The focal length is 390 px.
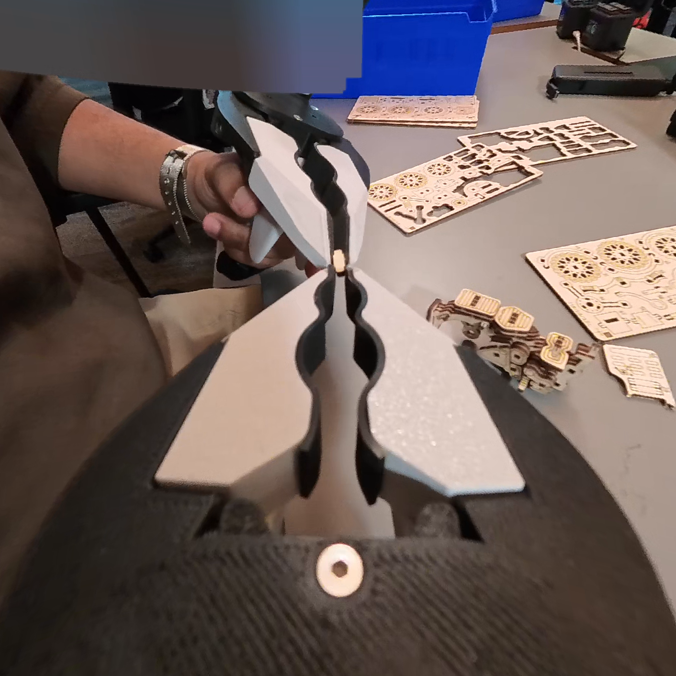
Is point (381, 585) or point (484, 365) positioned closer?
point (381, 585)

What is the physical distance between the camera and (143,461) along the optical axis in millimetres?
70

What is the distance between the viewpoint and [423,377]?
0.086 meters

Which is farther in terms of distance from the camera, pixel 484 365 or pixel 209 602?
pixel 484 365

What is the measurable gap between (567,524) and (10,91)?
1.475 ft

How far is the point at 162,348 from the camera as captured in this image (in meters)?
0.359

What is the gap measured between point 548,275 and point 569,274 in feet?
0.047

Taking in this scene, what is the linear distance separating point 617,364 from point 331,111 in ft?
1.589

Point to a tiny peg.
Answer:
(338, 261)

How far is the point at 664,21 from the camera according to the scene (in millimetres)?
1849

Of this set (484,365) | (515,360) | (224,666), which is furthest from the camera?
(515,360)

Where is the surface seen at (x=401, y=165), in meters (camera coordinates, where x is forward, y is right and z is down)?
(0.407, 0.071, -0.192)

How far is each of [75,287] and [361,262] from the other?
220mm

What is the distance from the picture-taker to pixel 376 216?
350mm

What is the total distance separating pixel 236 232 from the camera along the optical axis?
0.241m

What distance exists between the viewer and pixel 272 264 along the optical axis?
274 millimetres

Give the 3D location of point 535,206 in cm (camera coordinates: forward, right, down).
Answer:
(33.9, 18.0, -12.2)

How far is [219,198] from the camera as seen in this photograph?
25.2cm
